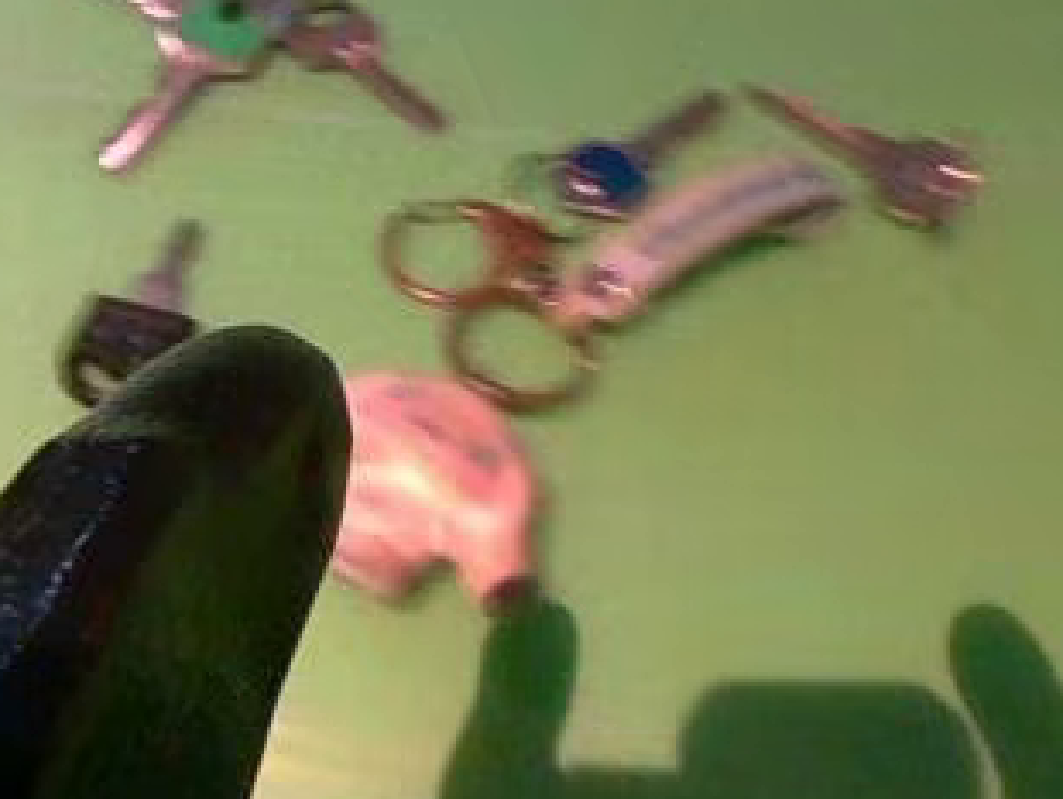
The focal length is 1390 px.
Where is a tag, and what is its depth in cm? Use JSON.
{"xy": [444, 492], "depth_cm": 21.8}
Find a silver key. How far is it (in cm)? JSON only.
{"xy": [924, 183], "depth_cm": 28.7}
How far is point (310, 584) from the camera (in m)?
0.097
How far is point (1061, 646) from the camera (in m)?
0.239
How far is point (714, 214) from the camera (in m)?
0.265
